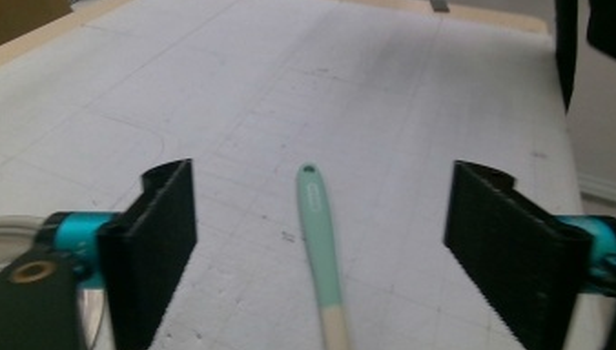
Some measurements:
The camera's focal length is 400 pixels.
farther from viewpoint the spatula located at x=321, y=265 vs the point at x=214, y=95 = the point at x=214, y=95
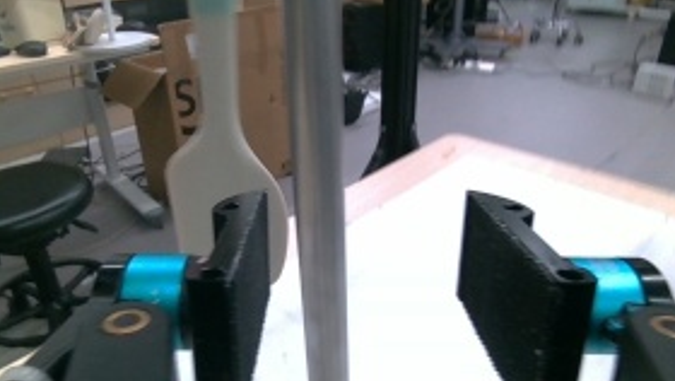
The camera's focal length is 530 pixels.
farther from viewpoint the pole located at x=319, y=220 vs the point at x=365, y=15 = the point at x=365, y=15
